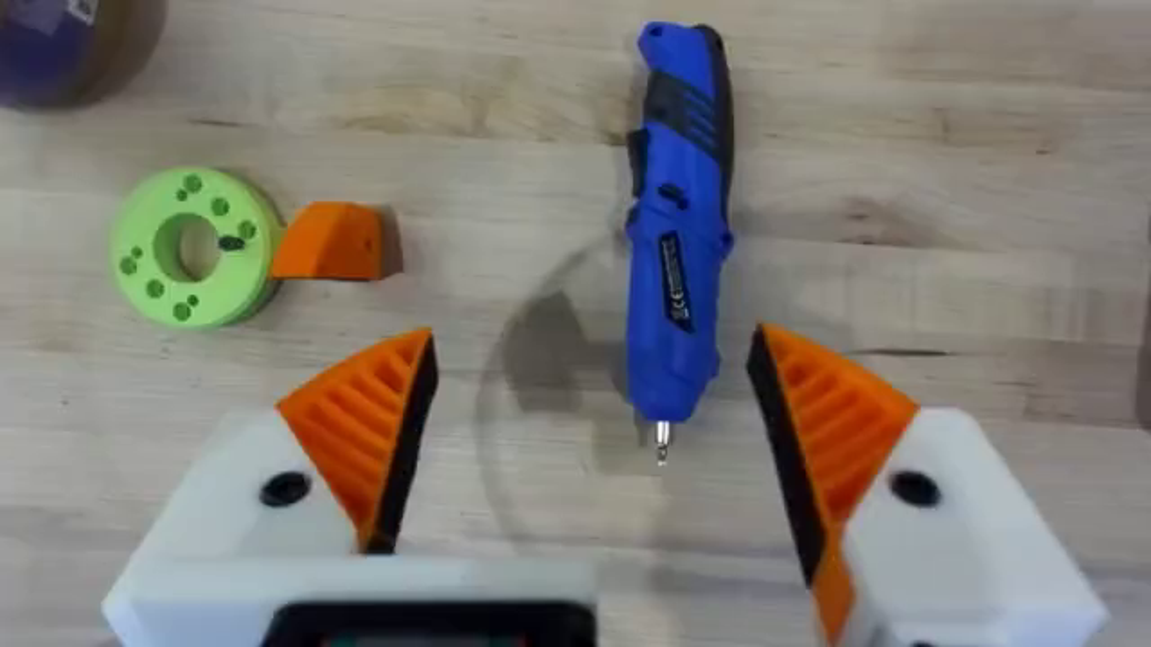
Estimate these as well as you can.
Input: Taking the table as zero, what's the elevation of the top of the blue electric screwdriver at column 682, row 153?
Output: Its top is 44 millimeters up.
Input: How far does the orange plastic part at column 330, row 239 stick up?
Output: It's 87 millimeters tall.
